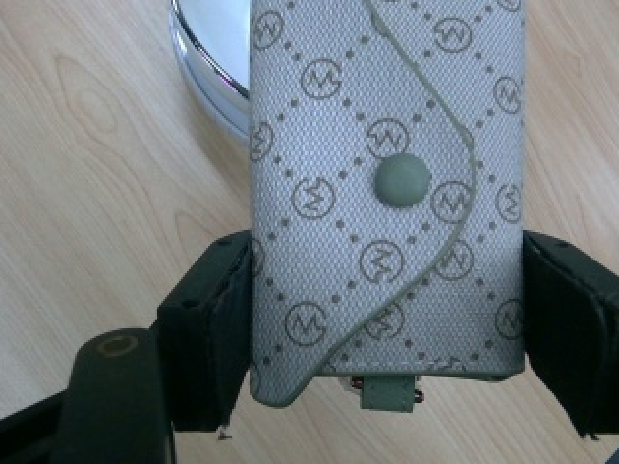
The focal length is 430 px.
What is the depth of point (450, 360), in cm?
8.6
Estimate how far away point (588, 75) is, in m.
0.307
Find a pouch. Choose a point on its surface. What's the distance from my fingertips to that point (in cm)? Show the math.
Where the fingertips would meet: pixel (382, 256), depth ~ 11.2 cm
Pouch: pixel (386, 191), depth ~ 8.3 cm
Forward = object depth - fingertip depth = 8.3 - 11.2 = -2.9 cm
Right of the fingertips ~ -0.2 cm
Down from the fingertips ~ -1.4 cm
Total distance = sqrt(forward**2 + right**2 + down**2) = sqrt((-2.9)**2 + (-0.2)**2 + (-1.4)**2) = 3.2 cm
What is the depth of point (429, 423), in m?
0.258
